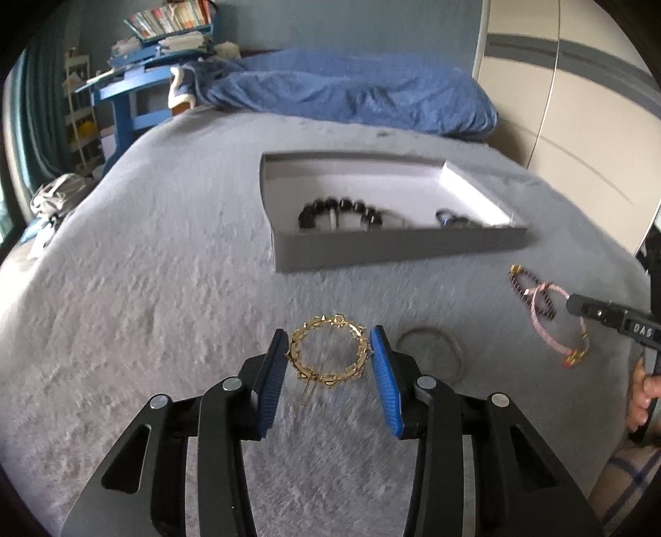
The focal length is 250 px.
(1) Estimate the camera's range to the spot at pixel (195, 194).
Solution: 268 millimetres
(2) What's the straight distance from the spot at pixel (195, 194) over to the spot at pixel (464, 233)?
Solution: 298 millimetres
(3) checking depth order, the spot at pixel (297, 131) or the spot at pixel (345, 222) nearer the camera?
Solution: The spot at pixel (345, 222)
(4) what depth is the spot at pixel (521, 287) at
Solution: 204 millimetres
